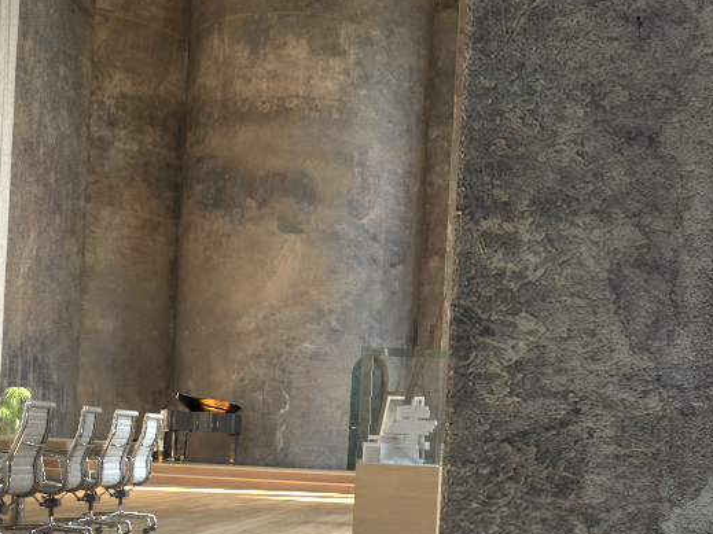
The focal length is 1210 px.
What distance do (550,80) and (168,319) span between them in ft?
78.3

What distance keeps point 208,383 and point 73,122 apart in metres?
5.43

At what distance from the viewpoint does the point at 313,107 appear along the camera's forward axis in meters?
23.9

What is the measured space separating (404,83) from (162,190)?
5.32 m

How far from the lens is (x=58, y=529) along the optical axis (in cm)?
855

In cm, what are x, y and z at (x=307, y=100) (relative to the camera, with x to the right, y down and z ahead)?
(-91, -309, 2386)

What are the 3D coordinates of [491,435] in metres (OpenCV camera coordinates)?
(0.19, 0.24, 1.70)

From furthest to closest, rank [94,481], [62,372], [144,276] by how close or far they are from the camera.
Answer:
[144,276], [62,372], [94,481]

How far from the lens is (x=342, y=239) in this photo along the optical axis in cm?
2362

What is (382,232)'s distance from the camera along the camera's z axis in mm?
24048

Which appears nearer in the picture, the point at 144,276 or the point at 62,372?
the point at 62,372

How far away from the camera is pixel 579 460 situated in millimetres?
1680

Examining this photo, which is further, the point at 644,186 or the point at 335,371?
the point at 335,371

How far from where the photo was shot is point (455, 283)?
1743mm

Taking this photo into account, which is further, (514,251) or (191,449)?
(191,449)

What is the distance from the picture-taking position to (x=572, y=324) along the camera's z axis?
1710mm

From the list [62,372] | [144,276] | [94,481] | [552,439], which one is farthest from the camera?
[144,276]

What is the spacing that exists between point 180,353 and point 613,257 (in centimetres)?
2325

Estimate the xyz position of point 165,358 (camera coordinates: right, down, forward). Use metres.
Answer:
(-3.91, 1.90, 25.08)

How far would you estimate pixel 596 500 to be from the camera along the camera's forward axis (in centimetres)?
167

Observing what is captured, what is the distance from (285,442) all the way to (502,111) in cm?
2151

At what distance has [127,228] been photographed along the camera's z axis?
80.7 feet

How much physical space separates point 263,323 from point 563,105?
855 inches
